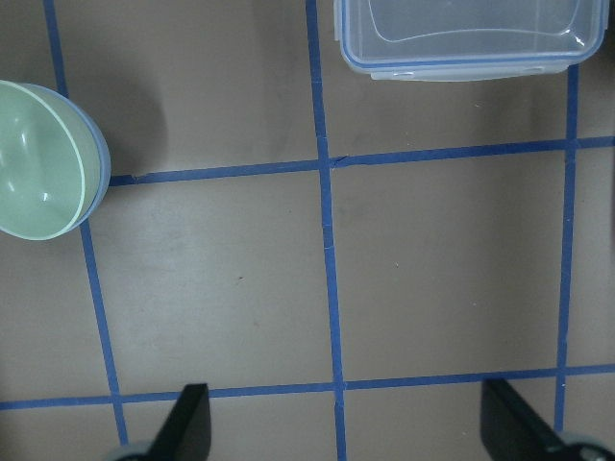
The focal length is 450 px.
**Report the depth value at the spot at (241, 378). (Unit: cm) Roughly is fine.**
48 cm

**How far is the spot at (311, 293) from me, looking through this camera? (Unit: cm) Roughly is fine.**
46 cm

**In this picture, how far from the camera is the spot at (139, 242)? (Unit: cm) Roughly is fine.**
46 cm

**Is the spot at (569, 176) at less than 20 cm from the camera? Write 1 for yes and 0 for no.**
0

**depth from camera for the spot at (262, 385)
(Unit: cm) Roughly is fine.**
48 cm

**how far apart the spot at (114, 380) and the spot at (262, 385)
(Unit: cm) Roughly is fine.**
16 cm

